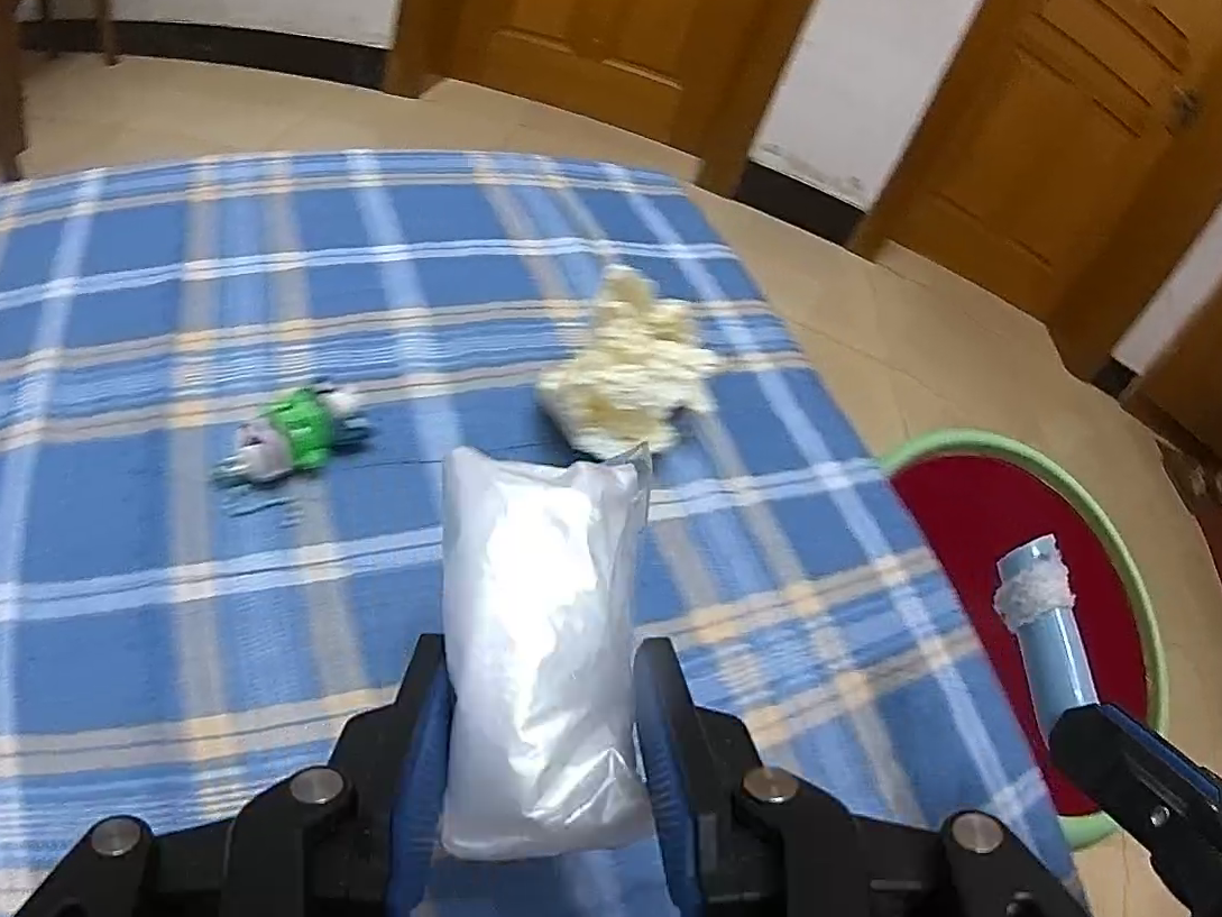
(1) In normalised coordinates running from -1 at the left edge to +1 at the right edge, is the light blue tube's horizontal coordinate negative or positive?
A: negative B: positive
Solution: B
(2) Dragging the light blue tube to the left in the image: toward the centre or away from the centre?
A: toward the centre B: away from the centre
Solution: A
